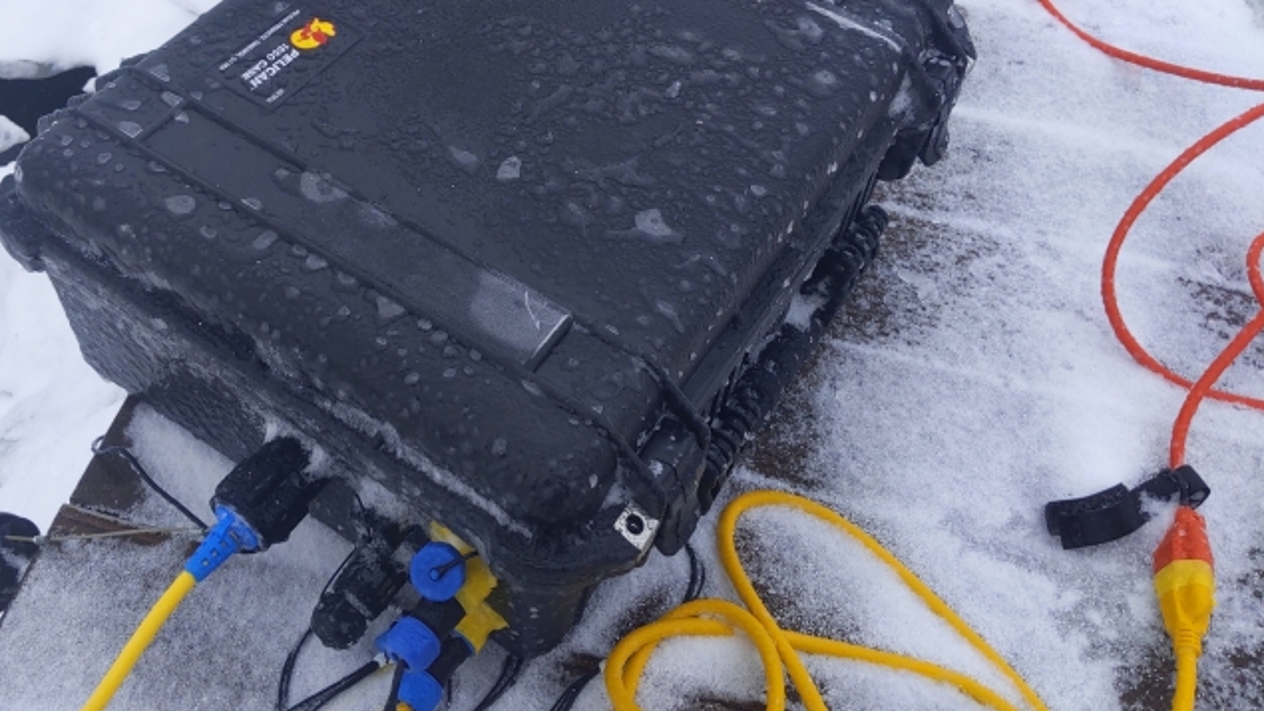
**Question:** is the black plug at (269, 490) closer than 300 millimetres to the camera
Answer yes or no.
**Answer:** No.

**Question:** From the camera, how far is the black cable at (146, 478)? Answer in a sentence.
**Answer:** The black cable at (146, 478) has a depth from the camera of 780 millimetres.

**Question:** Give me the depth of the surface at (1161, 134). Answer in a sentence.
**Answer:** The surface at (1161, 134) is at a depth of 949 millimetres.

